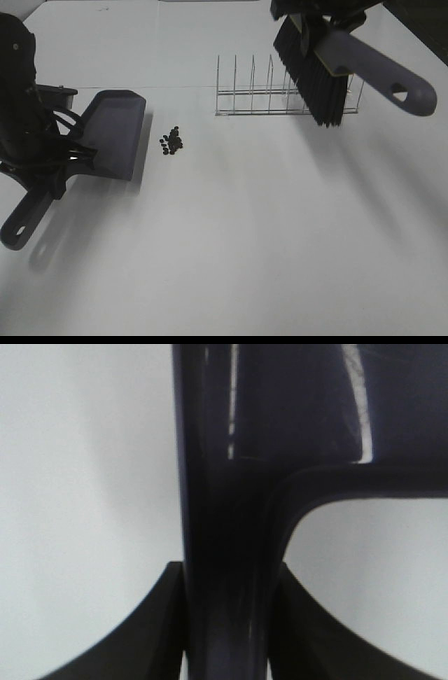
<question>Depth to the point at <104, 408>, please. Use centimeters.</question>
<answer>approximately 16.1cm</answer>
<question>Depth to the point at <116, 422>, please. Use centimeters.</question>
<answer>approximately 16.2cm</answer>
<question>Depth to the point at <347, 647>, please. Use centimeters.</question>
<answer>approximately 7.1cm</answer>
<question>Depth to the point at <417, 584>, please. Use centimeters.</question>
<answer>approximately 17.7cm</answer>
